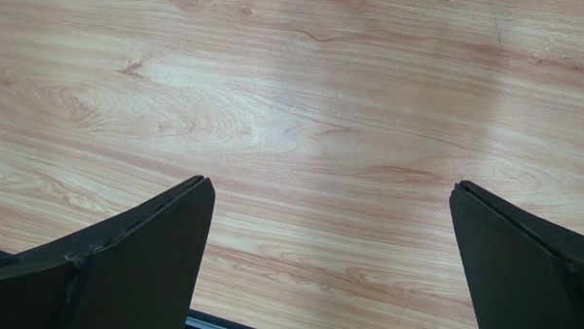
Has the spot at pixel (x=103, y=325) got more than 1 inch of space between it and the camera?
A) Yes B) No
A
How far does the camera sit from the spot at pixel (x=195, y=30)?
A) 2.7 inches B) 12.7 inches C) 5.9 inches D) 27.4 inches
B
Find which of the spot at pixel (x=153, y=139) and the spot at pixel (x=14, y=310) lies farther from the camera.
A) the spot at pixel (x=153, y=139) B) the spot at pixel (x=14, y=310)
A
Report the point-to-point distance between the spot at pixel (x=153, y=139) and the spot at pixel (x=195, y=30).
A) 2.2 inches B) 3.9 inches C) 6.7 inches
B
Find the depth of the spot at pixel (x=92, y=11).
A) 13.7 inches B) 20.3 inches
A
Is the spot at pixel (x=121, y=150) or the spot at pixel (x=47, y=283) the nearer one?
A) the spot at pixel (x=47, y=283) B) the spot at pixel (x=121, y=150)
A
